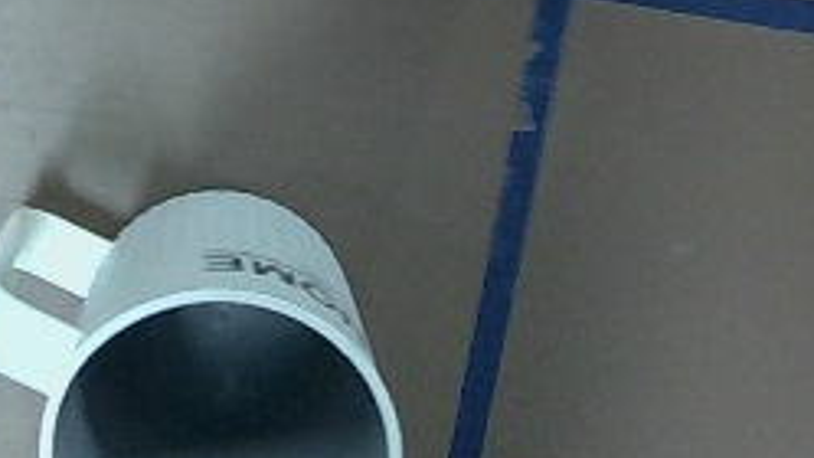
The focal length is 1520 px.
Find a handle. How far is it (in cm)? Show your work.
Position in the image: (21, 335)
Opposite edges: (3, 375), (64, 223)
Size in pixels = sqrt((64 - 3)^2 + (375 - 223)^2) = 164 px
Real size ≈ 4.2 cm
Depth = focal length * real size / size in pixels = 1520 * 4.2 / 164 = 38.9 cm
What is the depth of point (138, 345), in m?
0.40
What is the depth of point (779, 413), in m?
0.41
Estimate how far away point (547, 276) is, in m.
0.39
